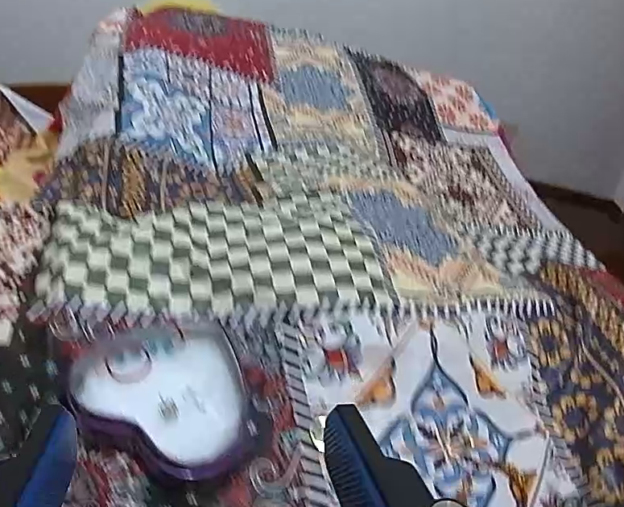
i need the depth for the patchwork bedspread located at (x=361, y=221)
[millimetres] The patchwork bedspread located at (x=361, y=221) sits about 442 millimetres away.
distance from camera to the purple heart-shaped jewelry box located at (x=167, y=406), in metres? Roughly 0.246 metres.
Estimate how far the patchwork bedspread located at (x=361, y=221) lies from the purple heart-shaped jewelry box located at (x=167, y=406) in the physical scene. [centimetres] Straight line: 25.5 centimetres.
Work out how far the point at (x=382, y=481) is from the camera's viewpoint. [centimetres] Roughly 8.6 centimetres.
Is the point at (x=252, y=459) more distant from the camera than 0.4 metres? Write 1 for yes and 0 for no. 0
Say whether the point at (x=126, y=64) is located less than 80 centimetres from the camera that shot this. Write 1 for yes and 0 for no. 1
